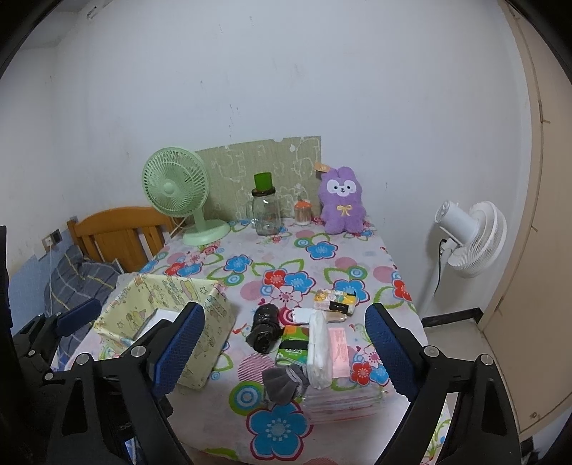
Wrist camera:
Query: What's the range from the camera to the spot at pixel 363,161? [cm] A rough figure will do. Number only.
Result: 68
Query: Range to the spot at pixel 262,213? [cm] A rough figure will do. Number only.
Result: 65
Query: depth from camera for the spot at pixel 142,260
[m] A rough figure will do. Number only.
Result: 0.96
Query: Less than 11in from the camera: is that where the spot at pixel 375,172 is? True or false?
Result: False
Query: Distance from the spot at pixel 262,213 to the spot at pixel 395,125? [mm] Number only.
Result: 541
